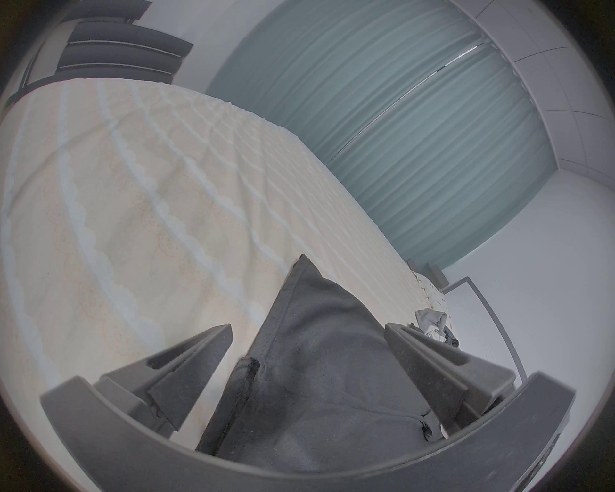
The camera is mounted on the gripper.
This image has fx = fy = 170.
Q: Distance of the spot at column 265, row 375 from the lens? (Unit: meters) A rough figure will do. Number only.
A: 0.11
Q: Distance of the spot at column 390, row 257 from the lens? (Unit: meters) A rough figure will do. Number only.
A: 0.87
Q: Distance of the spot at column 361, row 354 from the lens? (Unit: meters) A rough figure will do. Number only.
A: 0.21
Q: Distance of the spot at column 388, row 160 from the lens? (Unit: meters) A rough figure will do. Number only.
A: 1.25
Q: Distance of the spot at column 348, row 390 from the lens? (Unit: meters) A rough figure will do. Number only.
A: 0.15
Q: Distance of the spot at column 257, row 244 from the lens? (Unit: meters) A rough figure will do. Number only.
A: 0.20
Q: Is the gap between the camera and the spot at column 253, row 354 smaller than 0.2 m?
A: yes
Q: Estimate the distance that separates the spot at column 388, row 160 and the spot at column 265, row 375. (Unit: meters) A rough figure will do. Number only.
A: 1.60
